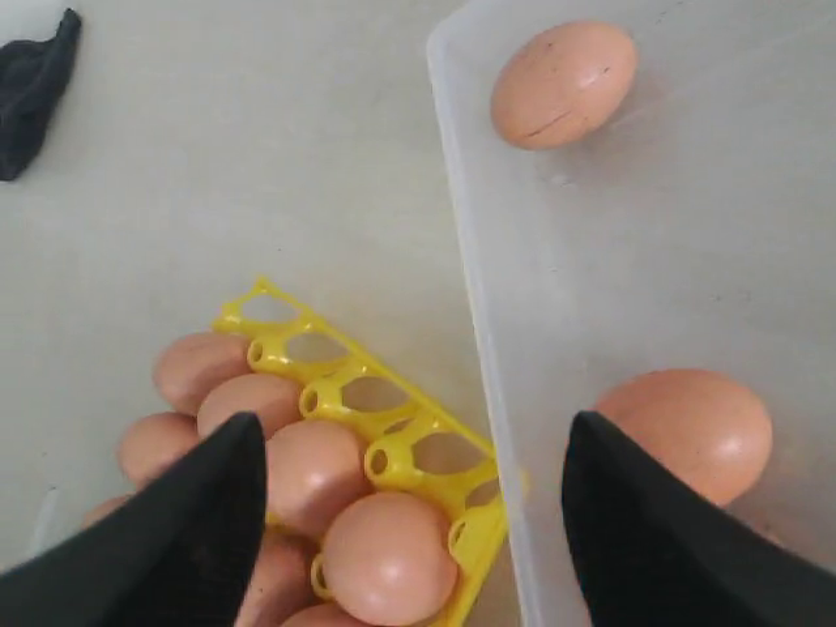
(1) how far do I still have to push forward to be even with the brown egg at 703,425
Solution: ~2.1 in.
(2) how far forward must the claw go to be level with the yellow tray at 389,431
Solution: ~4.9 in.
(3) Left of the end effector or right of it, where's the brown egg at 703,425?
Solution: Right.
(4) Gripper aimed at the yellow tray, within 1 in?
Solution: No.
